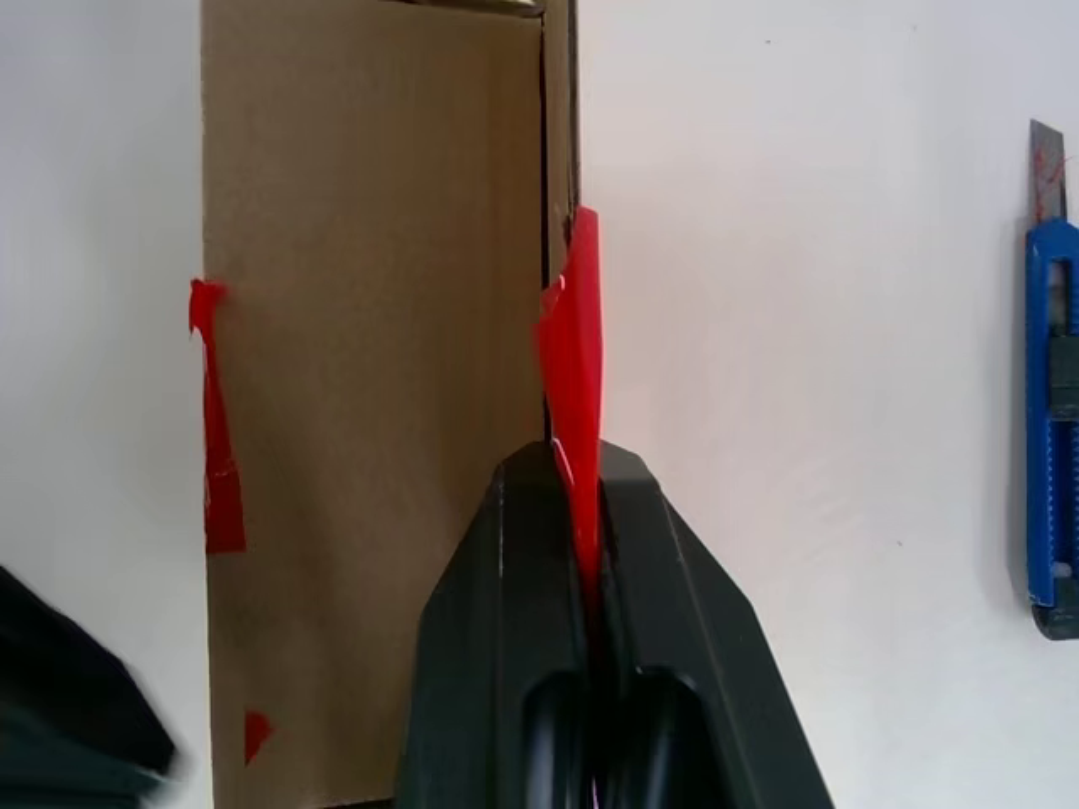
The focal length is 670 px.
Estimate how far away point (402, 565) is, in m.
0.106
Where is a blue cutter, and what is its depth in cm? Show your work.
Position in the image: (1052, 423)
Endpoints: (1052, 128), (1052, 639)
Size in the image = 639 − 128 = 511 px
True size ≈ 15.4 cm
Depth = focal length × true size ÷ size in the image = 670 × 15.4 ÷ 511 = 20.2 cm
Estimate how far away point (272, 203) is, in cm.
10.5
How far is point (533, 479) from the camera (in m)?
0.077
